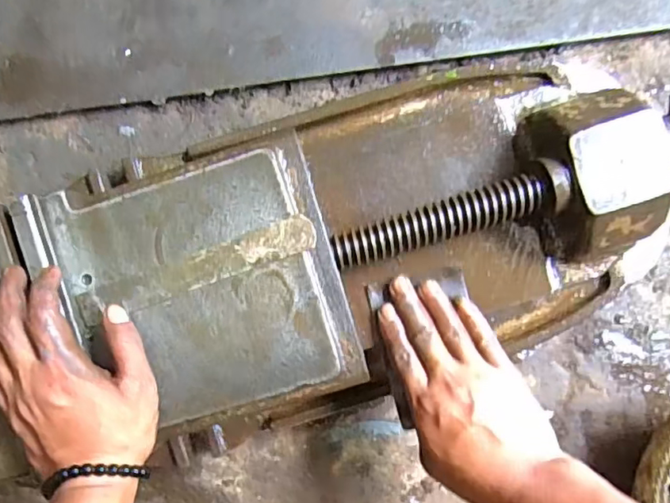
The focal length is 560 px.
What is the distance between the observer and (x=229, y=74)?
505 mm

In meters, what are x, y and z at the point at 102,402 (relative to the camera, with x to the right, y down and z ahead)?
(-0.142, 0.092, 0.323)

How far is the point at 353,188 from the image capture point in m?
0.43

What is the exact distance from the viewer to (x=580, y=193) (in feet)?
1.25

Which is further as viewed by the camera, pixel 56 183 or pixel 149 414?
pixel 56 183

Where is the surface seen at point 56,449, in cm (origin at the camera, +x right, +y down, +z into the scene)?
(-17.0, 12.1, 31.9)

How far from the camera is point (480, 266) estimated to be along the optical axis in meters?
0.43

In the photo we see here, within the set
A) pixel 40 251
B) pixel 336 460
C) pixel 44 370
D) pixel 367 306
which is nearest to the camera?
pixel 44 370

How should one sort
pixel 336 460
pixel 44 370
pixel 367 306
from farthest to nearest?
pixel 336 460, pixel 367 306, pixel 44 370

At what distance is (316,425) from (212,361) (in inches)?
6.64

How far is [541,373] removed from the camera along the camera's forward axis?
506mm

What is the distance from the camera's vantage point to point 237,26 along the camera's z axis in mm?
506

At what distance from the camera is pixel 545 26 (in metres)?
0.52

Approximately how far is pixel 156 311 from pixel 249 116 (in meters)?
0.22

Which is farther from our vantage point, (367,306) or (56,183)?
(56,183)

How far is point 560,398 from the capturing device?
50.5 centimetres

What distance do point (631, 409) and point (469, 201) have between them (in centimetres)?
24.7

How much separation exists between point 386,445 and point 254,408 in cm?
17.5

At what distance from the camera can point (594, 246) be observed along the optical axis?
39.9 cm

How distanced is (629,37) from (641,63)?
0.98 inches

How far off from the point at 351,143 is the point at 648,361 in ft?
1.06

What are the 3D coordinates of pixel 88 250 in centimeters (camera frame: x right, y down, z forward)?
(-16.9, -0.1, 37.3)

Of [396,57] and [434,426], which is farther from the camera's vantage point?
[396,57]
